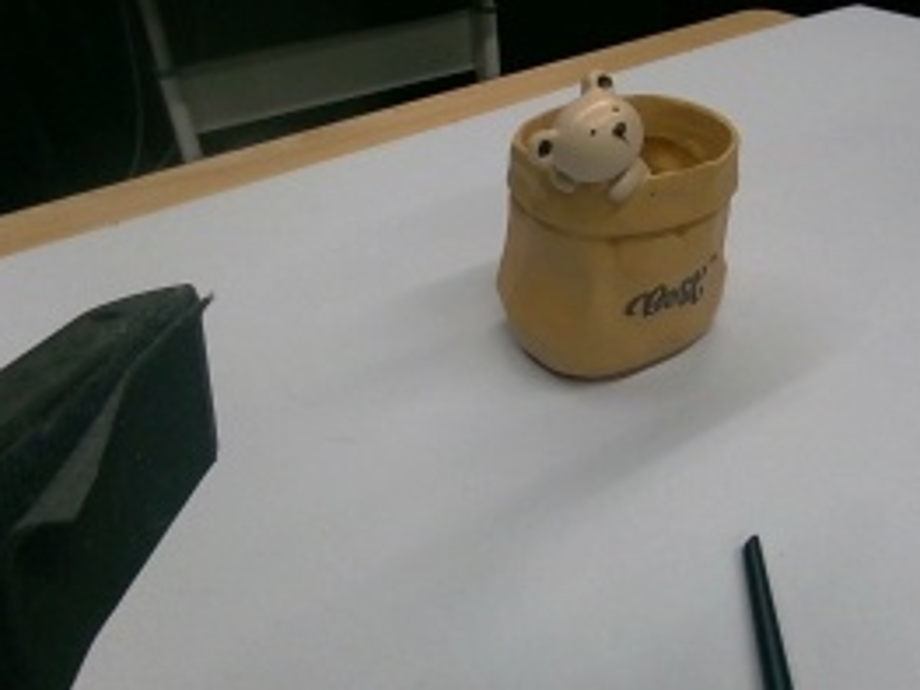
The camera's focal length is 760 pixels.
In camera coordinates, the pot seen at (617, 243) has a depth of 23.9 cm.
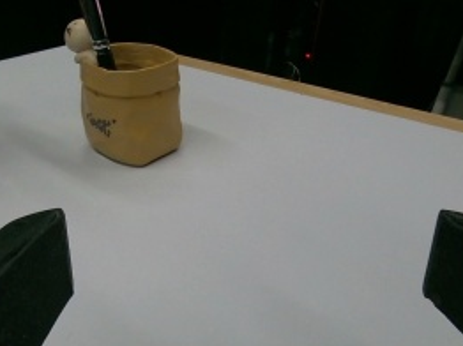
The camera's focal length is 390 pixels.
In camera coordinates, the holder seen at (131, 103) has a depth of 27.7 cm.
